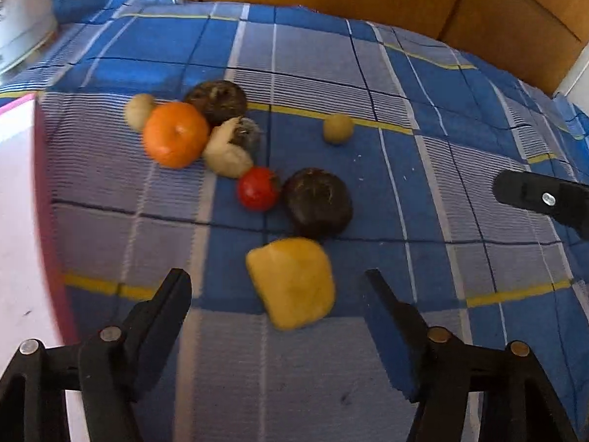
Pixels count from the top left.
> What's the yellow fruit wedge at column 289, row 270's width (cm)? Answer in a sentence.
Edge to edge, the yellow fruit wedge at column 289, row 270 spans 3.8 cm.
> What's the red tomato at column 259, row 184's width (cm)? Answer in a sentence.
Edge to edge, the red tomato at column 259, row 184 spans 2.5 cm.
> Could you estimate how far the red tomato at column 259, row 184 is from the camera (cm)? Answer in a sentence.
Relative to the camera, the red tomato at column 259, row 184 sits at a depth of 17.0 cm.
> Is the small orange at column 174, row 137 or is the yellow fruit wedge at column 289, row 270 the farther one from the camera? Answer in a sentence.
Comparing the small orange at column 174, row 137 with the yellow fruit wedge at column 289, row 270, the object at greater depth is the small orange.
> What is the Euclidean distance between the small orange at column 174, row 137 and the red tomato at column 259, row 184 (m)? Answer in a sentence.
The small orange at column 174, row 137 and the red tomato at column 259, row 184 are 0.057 m apart.
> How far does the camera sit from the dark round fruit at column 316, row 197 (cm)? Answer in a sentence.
The z-distance from the camera to the dark round fruit at column 316, row 197 is 17.1 cm.
